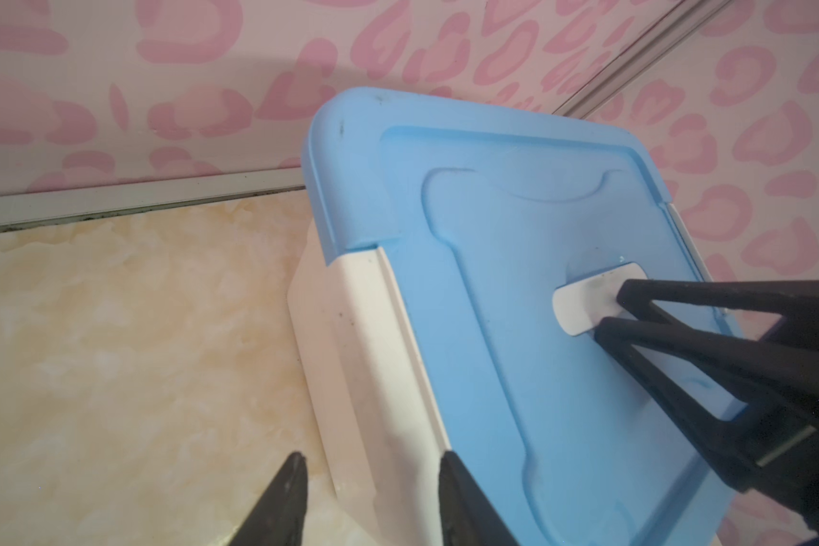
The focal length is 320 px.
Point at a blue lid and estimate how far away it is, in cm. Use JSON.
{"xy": [502, 202], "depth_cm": 17.1}
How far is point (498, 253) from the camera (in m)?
0.156
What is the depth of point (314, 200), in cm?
12.5
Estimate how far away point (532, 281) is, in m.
0.161
